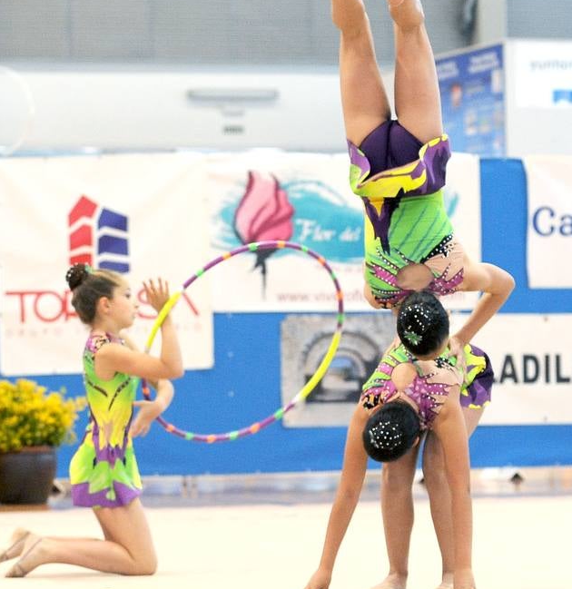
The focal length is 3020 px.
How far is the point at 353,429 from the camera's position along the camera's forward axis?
26.6 ft

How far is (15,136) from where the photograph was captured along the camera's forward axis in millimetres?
31592

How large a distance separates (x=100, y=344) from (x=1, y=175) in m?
7.07

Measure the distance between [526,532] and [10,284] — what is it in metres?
5.40

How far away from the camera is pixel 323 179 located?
17.3 m

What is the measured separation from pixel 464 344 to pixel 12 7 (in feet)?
79.3

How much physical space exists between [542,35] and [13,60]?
610 cm

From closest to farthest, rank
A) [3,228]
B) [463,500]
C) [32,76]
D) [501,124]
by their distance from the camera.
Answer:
[463,500] → [3,228] → [501,124] → [32,76]

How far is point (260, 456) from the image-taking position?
55.7 ft

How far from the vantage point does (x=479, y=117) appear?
27190 millimetres

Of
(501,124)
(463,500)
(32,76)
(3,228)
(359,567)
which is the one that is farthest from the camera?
(32,76)

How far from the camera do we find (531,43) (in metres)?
27.7

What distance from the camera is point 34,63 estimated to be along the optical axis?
32.3m

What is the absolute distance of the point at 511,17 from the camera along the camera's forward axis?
34071 mm

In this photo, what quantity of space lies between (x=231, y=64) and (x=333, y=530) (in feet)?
84.1

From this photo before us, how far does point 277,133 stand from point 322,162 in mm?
16322

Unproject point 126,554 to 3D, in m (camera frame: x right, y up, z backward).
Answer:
(-0.51, -0.83, -9.65)

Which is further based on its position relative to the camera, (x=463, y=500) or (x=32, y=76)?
(x=32, y=76)

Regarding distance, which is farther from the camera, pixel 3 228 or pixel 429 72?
pixel 3 228

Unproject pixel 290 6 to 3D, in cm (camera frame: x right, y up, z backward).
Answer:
(6, 321, -3364)

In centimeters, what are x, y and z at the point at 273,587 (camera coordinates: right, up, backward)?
(-4, -85, -880)

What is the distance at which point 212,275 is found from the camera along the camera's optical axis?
667 inches
